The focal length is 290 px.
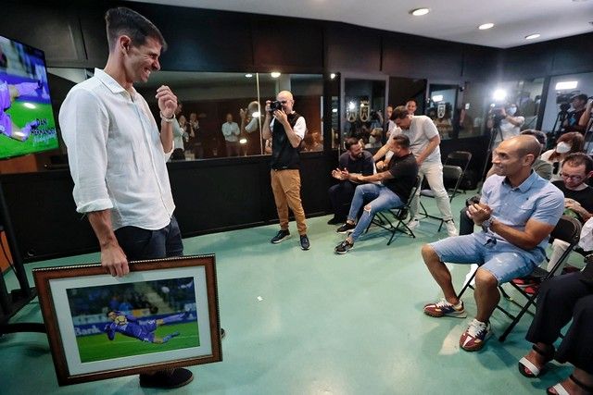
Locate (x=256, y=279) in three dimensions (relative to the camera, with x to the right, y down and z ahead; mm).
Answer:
(-348, 711, 2484)

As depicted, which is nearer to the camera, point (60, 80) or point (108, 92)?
point (108, 92)

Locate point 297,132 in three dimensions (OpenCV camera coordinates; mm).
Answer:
(14, -642, 2852)

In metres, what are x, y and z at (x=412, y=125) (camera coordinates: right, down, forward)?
(1.32, -0.82, 3.27)

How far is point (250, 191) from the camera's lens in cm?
364

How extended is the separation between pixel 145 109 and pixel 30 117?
1.24 meters

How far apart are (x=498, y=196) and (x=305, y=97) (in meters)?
3.01

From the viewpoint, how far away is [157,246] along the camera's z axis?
1.23m

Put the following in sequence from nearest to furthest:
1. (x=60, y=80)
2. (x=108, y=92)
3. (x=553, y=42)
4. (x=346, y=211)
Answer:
(x=108, y=92), (x=60, y=80), (x=346, y=211), (x=553, y=42)

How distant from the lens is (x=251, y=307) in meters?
2.12

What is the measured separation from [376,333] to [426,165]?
2.19 metres

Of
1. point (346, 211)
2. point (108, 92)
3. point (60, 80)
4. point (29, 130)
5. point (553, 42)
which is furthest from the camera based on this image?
point (553, 42)

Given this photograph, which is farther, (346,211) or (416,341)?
(346,211)

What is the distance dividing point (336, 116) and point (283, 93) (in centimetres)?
123

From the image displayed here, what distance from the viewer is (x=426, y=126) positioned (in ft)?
10.5

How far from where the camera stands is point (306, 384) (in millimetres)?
1480

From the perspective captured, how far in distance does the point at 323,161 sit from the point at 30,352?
3.28 m

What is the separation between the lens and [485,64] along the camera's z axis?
5379 millimetres

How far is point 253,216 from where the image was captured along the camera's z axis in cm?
373

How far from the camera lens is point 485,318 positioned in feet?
5.51

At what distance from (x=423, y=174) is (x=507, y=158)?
5.76 feet

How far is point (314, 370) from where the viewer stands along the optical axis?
1561 mm

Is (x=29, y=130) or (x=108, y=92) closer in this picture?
(x=108, y=92)
